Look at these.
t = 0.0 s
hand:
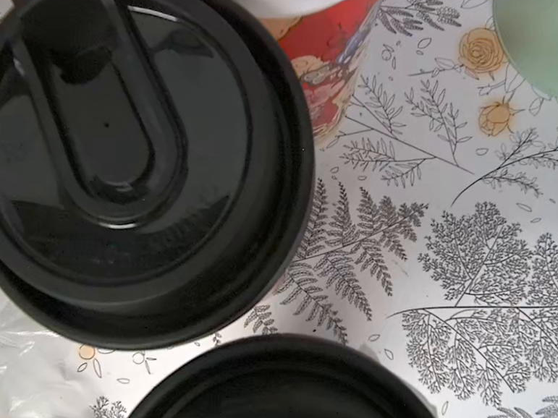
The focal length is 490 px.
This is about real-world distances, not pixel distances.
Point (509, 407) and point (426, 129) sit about 16 centimeters from each other.
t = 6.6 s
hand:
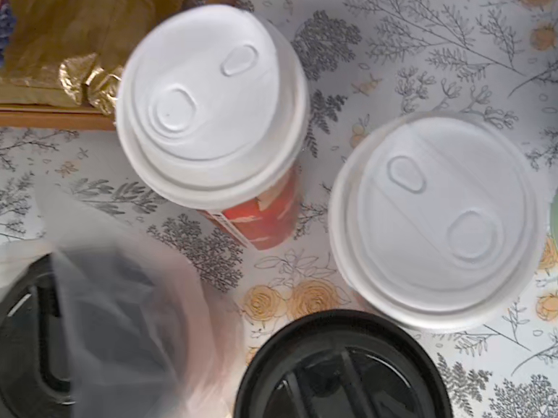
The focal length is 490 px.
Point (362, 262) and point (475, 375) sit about 20 centimeters from each other.
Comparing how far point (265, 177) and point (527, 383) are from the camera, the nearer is point (265, 177).
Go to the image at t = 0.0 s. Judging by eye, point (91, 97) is 11 centimeters from the camera.
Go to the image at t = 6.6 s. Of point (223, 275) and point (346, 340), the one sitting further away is point (223, 275).
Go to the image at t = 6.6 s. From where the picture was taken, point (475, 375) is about 34 centimeters away.
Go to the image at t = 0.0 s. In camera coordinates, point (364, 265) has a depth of 28 centimeters.
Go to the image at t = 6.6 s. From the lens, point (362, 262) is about 20 centimeters away.
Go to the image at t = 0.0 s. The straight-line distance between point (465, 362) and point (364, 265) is 8 centimeters.
